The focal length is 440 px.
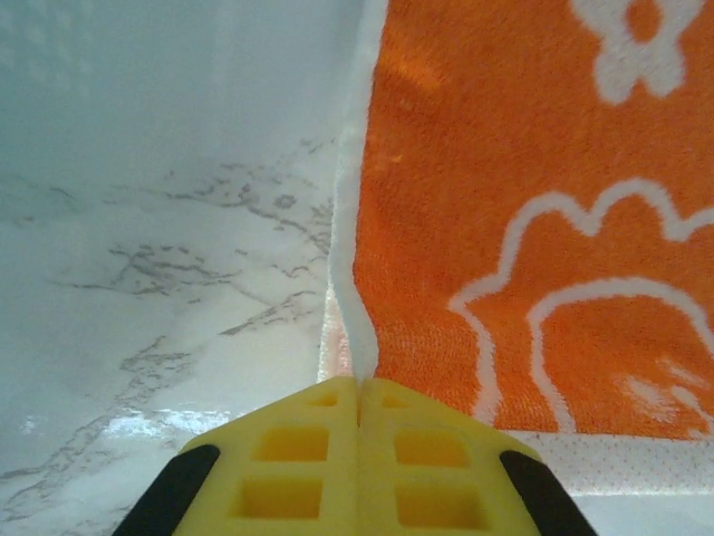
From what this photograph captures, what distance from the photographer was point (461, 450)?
0.221ft

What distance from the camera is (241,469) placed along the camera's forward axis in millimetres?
60

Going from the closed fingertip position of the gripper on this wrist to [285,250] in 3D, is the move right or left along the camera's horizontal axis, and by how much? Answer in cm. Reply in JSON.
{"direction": "left", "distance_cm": 2.1}

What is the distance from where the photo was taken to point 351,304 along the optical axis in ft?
0.420

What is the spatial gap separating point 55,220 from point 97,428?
57 mm

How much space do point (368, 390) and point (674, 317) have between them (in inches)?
5.31

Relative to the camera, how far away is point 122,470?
4.79 inches

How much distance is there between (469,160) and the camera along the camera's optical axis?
133mm

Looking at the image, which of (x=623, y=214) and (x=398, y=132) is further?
(x=623, y=214)

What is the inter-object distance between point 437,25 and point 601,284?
10.0 centimetres

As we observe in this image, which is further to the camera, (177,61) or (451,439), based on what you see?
(177,61)

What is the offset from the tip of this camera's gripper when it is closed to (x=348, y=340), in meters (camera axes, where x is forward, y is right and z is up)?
(0.029, -0.003, 0.009)

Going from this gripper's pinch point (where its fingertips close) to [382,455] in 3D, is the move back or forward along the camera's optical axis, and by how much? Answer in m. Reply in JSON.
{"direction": "back", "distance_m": 0.031}

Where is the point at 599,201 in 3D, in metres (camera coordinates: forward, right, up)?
(0.145, 0.082, 0.022)

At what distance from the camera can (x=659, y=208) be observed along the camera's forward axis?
0.151m

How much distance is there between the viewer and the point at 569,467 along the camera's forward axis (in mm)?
133

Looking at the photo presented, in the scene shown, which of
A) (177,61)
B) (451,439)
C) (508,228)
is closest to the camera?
(451,439)

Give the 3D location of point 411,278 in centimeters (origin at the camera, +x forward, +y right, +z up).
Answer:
(13.3, 1.7, -0.4)

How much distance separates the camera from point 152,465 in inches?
4.88

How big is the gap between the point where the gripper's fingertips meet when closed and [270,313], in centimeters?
4.4

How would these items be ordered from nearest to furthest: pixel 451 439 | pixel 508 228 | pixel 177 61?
pixel 451 439
pixel 177 61
pixel 508 228

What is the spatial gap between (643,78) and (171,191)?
152mm

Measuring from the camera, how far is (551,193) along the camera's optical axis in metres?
0.141

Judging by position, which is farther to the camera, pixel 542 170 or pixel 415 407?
pixel 542 170

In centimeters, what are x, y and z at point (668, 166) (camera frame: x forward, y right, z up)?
(15.0, 10.8, 3.4)

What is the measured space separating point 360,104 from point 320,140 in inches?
0.61

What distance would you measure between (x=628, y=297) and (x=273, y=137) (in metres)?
0.131
